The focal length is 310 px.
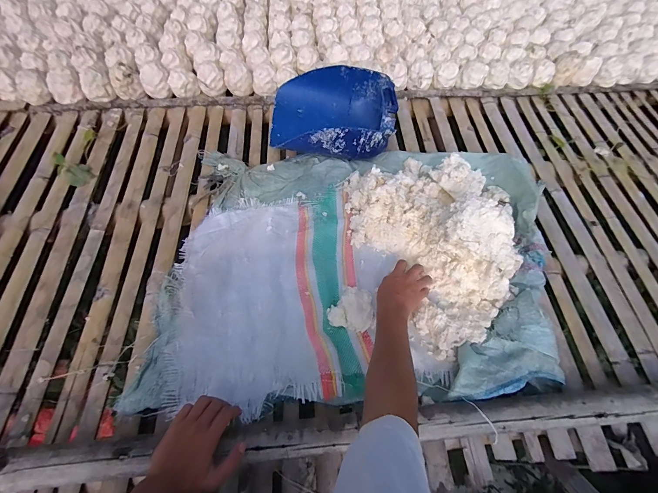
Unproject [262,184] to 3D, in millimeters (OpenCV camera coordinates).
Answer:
(-173, -161, 810)

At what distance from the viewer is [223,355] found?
2.035 ft

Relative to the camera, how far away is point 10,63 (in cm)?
90.1

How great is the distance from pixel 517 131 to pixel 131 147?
1.182 meters

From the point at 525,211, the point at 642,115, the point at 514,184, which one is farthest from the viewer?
the point at 642,115

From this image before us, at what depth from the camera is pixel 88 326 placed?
646mm

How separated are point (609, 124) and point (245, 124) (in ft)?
3.837

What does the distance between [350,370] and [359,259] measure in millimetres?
252

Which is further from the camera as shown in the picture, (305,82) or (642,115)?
(642,115)

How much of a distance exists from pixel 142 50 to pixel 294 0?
56.3 centimetres

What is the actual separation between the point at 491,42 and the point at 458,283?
3.047ft

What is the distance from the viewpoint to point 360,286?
703 millimetres

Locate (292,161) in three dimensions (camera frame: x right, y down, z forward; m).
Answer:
(-0.102, -0.235, 0.869)

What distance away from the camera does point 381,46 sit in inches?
41.02

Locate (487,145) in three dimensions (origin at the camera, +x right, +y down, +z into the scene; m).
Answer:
(0.483, -0.308, 0.951)

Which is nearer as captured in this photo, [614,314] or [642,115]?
[614,314]

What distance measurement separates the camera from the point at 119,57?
0.950 m

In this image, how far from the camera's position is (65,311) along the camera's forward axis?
65.5 centimetres

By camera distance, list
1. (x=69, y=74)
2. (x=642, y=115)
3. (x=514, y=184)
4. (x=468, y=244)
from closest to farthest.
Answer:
(x=468, y=244) → (x=514, y=184) → (x=69, y=74) → (x=642, y=115)

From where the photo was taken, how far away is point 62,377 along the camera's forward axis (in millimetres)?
579

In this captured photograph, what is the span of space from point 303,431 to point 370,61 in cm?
103.6

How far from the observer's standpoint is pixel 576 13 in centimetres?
116.0
